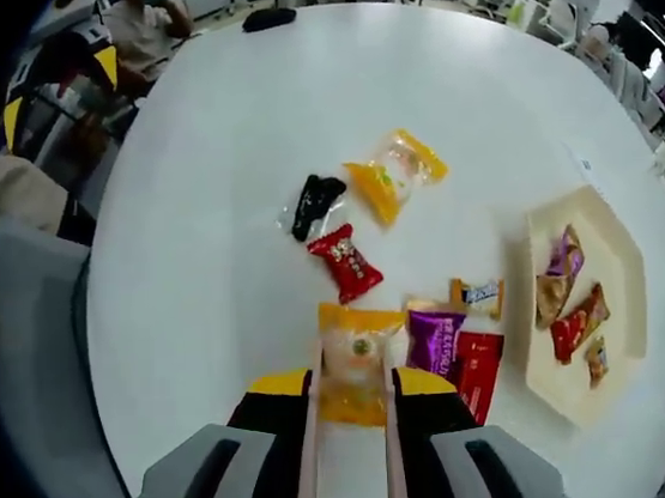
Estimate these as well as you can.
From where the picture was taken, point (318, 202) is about 172 millimetres away.
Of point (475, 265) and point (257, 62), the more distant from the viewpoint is point (257, 62).
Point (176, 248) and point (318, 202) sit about 120 millimetres from each other.
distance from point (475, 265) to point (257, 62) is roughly 346 millimetres
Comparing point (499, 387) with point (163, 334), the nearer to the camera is point (499, 387).
